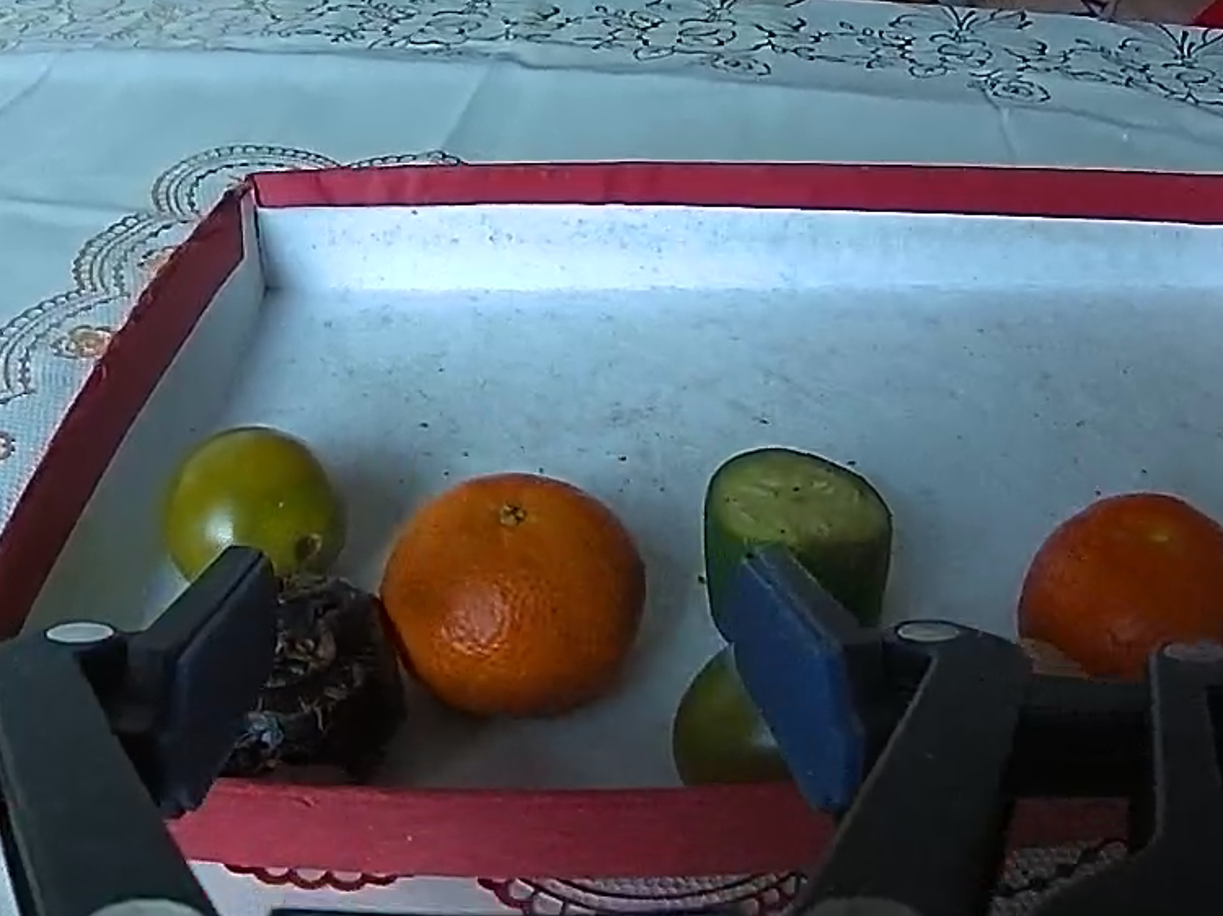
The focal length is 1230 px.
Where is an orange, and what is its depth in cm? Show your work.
Location: (516, 589)
Opposite edges: (382, 595), (643, 595)
Apparent size = 643 - 382 = 261 px
Physical size ≈ 4.2 cm
Depth = focal length × physical size / apparent size = 1230 × 4.2 / 261 = 19.8 cm
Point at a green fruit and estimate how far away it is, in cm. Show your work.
Location: (253, 486)
Opposite edges: (165, 502), (341, 502)
Apparent size = 341 - 165 = 176 px
Physical size ≈ 3.2 cm
Depth = focal length × physical size / apparent size = 1230 × 3.2 / 176 = 22.4 cm
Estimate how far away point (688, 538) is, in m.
0.240
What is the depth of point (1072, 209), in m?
0.312
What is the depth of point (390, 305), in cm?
32.1
